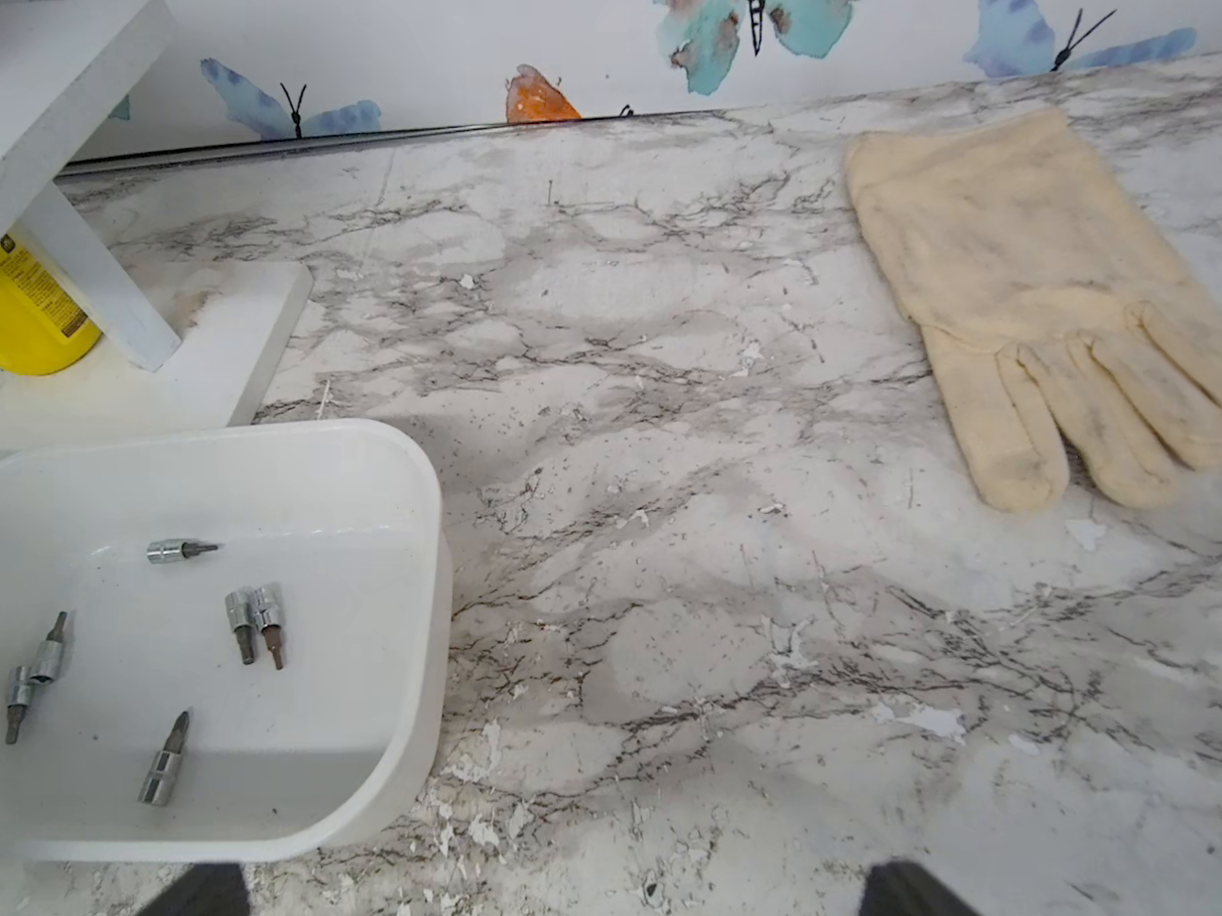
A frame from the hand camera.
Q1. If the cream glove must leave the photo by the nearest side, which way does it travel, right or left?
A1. Right.

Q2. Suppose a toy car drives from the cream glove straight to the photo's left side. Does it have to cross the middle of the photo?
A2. Yes.

